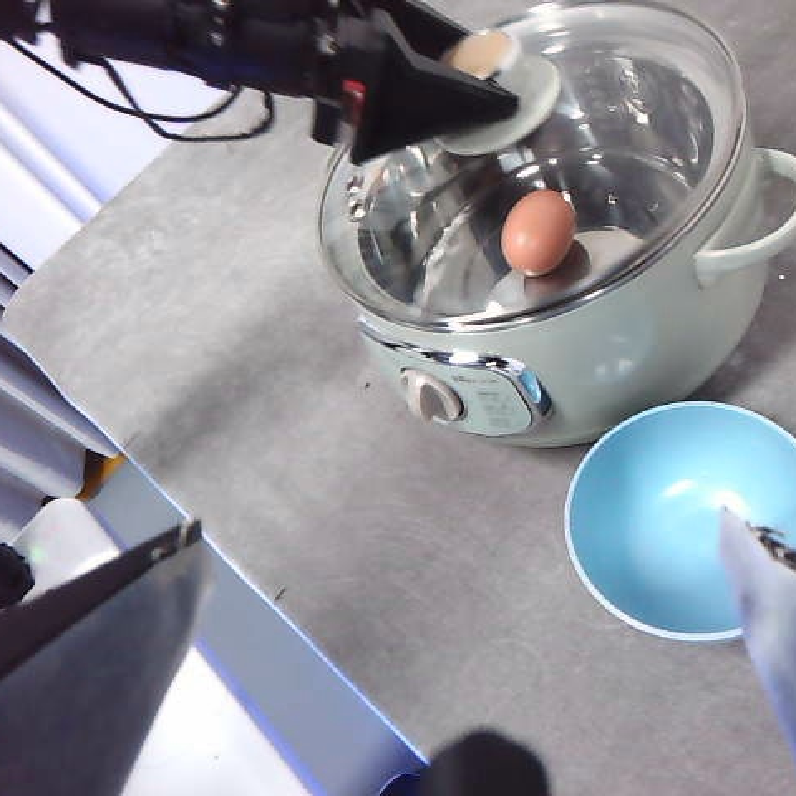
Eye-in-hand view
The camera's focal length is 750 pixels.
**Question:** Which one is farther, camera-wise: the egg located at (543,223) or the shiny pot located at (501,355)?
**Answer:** the egg

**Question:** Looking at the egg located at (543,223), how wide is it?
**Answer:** 0.043 metres

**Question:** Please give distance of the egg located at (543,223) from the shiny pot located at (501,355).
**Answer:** 0.119 metres

